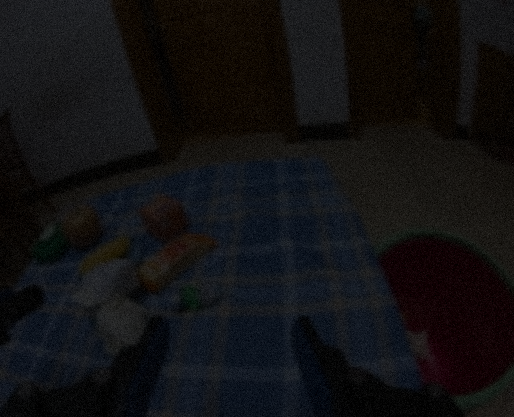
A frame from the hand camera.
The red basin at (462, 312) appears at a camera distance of 0.33 metres.
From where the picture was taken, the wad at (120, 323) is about 0.21 metres away.
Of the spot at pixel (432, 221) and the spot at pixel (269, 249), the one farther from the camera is the spot at pixel (432, 221).
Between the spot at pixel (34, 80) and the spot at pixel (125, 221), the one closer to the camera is the spot at pixel (125, 221).
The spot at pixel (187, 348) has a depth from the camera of 0.23 metres.
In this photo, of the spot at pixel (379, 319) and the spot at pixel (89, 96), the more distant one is the spot at pixel (89, 96).
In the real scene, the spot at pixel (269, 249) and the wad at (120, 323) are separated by 0.18 metres, point to point.
